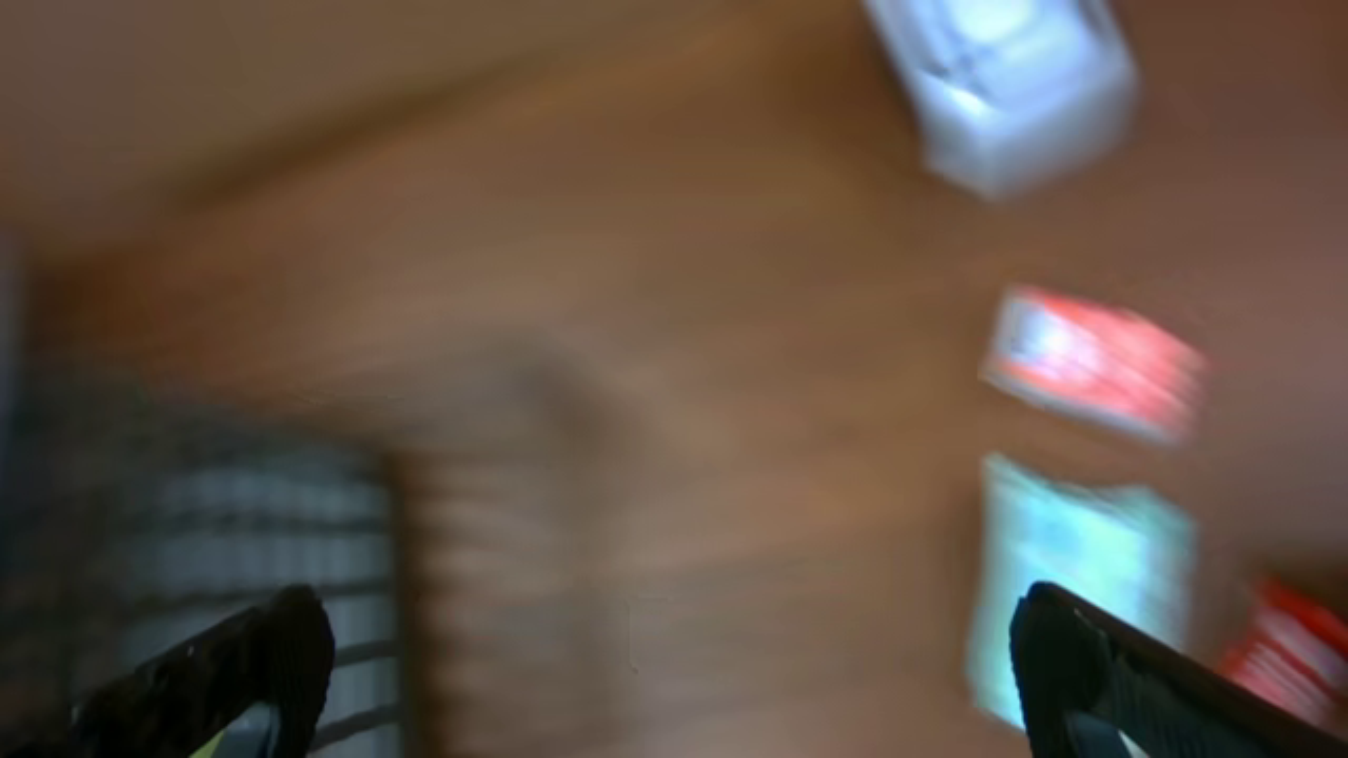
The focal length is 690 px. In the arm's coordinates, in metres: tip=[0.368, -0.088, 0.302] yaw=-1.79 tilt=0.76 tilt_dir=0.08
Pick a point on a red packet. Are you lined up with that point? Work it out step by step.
Red packet: pixel (1083, 358)
Going straight down, the gripper lands at: (822, 579)
Offset right in the picture ≈ 0.141 m
Offset up in the picture ≈ 0.112 m
Picture right, in the arm's axes = (cos(yaw), sin(yaw)) = (cos(-1.79), sin(-1.79)) = (-0.217, -0.976)
Picture up, in the arm's axes = (-sin(yaw), cos(yaw)) = (0.976, -0.217)
Move = offset right × picture right + offset up × picture up = 0.141 × (-0.217, -0.976) + 0.112 × (0.976, -0.217) = (0.079, -0.162) m
New position = tip + move = (0.368, -0.088) + (0.079, -0.162) = (0.447, -0.250) m
Length of the move = √(0.079² + (-0.162)²) = 0.180 m
Lined up (within 0.02 m)? 0.180 ≥ 0.02, so no
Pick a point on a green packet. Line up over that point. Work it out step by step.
Green packet: pixel (1087, 537)
Going straight down, the gripper lands at: (822, 579)
Offset right in the picture ≈ 0.132 m
Offset up in the picture ≈ 0.021 m
Picture right, in the arm's axes = (cos(yaw), sin(yaw)) = (cos(-1.79), sin(-1.79)) = (-0.217, -0.976)
Picture up, in the arm's axes = (-sin(yaw), cos(yaw)) = (0.976, -0.217)
Move = offset right × picture right + offset up × picture up = 0.132 × (-0.217, -0.976) + 0.021 × (0.976, -0.217) = (-0.008, -0.133) m
New position = tip + move = (0.368, -0.088) + (-0.008, -0.133) = (0.360, -0.221) m
Length of the move = √((-0.008)² + (-0.133)²) = 0.133 m
Lined up to begin with (within 0.02 m)? 0.133 ≥ 0.02, so no
